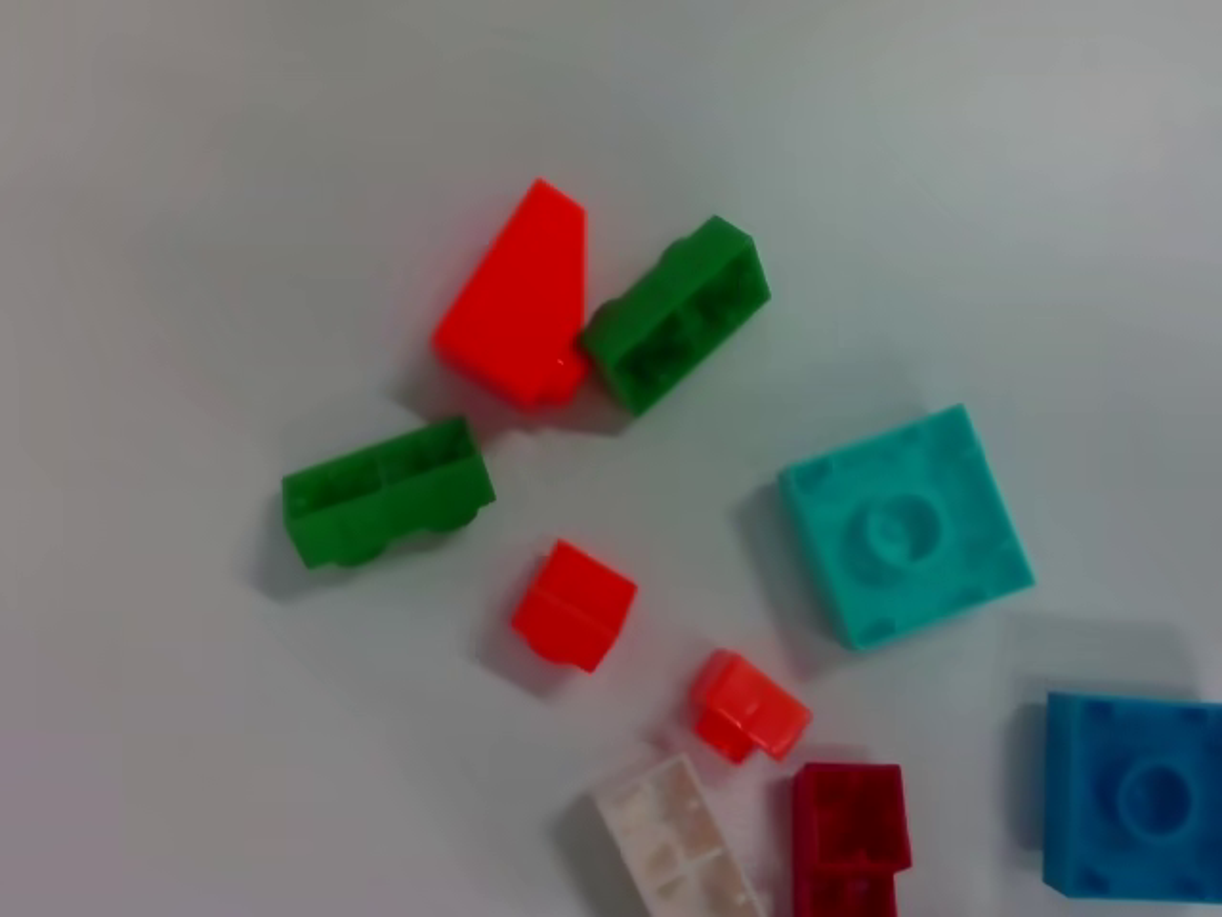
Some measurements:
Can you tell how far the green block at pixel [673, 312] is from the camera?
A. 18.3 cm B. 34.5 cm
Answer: A
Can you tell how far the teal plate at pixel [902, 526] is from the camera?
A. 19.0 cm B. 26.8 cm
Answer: A
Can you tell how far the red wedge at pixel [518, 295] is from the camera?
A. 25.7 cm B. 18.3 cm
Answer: B
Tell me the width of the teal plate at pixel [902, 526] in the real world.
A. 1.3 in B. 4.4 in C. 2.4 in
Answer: A
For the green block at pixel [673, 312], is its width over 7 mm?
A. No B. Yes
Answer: B
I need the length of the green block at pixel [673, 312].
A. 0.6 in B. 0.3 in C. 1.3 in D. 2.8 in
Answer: C
